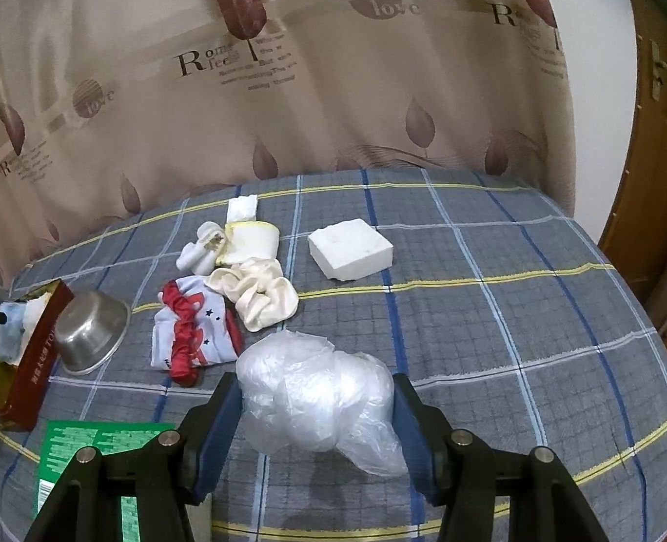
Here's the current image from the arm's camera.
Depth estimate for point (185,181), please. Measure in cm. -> Maybe 47.8 centimetres.
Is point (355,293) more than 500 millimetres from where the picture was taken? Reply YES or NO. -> NO
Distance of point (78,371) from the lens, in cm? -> Its depth is about 24.3 centimetres.
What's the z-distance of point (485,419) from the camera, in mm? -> Somewhere near 182 millimetres.
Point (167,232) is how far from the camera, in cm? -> Maybe 44.3 centimetres.
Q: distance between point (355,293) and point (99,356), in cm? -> Roughly 29.9 centimetres in a straight line.
